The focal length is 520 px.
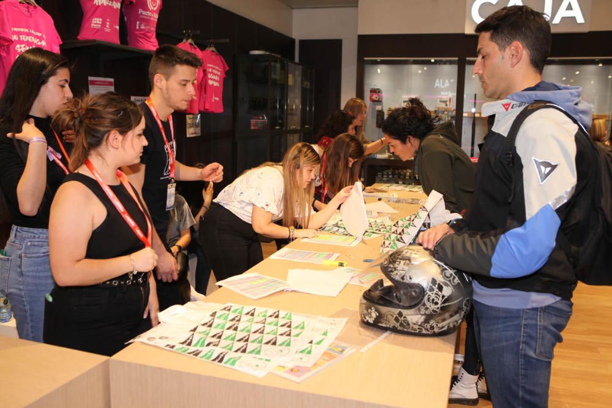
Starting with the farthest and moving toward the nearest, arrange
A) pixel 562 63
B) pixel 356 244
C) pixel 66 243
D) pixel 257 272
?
pixel 562 63 → pixel 356 244 → pixel 257 272 → pixel 66 243

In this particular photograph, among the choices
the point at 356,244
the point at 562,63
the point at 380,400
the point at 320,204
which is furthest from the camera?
the point at 562,63

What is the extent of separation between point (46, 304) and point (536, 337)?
164cm

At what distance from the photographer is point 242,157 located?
6449 millimetres

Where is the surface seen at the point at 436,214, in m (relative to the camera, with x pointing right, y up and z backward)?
(0.51, -0.04, -2.02)

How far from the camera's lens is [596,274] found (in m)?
1.48

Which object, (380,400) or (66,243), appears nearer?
(380,400)

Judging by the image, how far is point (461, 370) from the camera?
2.88m

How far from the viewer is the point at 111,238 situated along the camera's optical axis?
5.92 feet

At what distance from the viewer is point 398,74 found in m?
6.91

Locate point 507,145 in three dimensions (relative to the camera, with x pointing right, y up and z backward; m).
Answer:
(0.57, 0.17, -1.45)

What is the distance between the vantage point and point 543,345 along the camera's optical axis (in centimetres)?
149

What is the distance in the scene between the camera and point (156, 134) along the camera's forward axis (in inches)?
104

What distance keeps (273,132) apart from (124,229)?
4.73m

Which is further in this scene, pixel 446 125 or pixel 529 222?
pixel 446 125

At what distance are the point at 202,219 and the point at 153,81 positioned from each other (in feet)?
2.85

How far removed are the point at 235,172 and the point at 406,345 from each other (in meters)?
4.95

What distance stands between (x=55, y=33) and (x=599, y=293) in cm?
501

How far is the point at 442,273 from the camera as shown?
1.60 metres

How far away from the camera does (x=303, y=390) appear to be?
135cm

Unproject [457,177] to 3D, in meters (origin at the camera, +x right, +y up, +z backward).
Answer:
(0.85, 0.15, -2.91)

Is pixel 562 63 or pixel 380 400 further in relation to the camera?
pixel 562 63

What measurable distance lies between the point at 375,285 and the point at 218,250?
1.44 m
